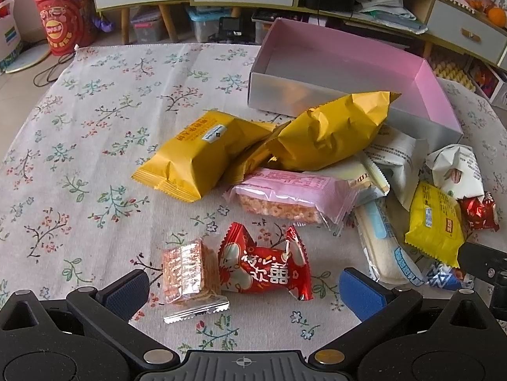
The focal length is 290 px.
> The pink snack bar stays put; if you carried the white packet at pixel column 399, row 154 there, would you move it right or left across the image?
left
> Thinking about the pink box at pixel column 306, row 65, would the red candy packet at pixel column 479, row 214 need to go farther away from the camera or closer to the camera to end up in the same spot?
farther
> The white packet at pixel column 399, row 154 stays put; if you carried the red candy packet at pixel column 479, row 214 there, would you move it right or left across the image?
left
